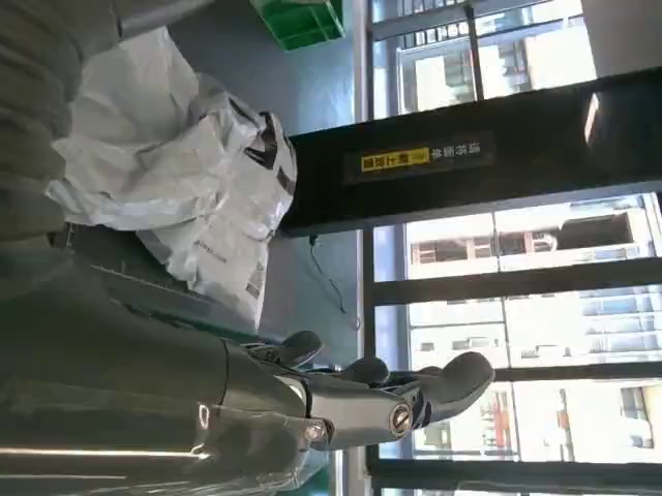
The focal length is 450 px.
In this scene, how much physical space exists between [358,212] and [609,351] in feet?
8.460

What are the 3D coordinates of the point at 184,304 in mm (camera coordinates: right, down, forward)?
(-132, 52, 422)

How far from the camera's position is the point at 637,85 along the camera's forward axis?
1.615 feet

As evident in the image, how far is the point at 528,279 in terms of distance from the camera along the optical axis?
2.781 meters

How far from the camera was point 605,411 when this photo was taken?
2.399 m

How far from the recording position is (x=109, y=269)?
346mm

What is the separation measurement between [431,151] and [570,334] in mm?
2562

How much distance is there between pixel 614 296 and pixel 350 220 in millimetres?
2643

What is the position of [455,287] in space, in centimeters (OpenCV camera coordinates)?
(86.5, 27.6, 302.8)

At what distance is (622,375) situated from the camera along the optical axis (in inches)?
94.13

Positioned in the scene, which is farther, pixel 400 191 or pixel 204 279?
pixel 400 191

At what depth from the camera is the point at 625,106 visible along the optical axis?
19.32 inches

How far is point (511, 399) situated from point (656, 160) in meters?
2.594

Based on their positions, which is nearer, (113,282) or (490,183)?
(113,282)

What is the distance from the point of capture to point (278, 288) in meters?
0.611

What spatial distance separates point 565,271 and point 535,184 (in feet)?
8.206

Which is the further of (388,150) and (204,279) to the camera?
(388,150)

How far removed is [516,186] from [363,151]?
20.7cm

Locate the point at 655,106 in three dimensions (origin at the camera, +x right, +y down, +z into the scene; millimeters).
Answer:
(372, -163, 478)

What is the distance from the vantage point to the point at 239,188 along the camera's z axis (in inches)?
16.31

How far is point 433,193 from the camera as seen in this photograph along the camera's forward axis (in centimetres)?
55.3
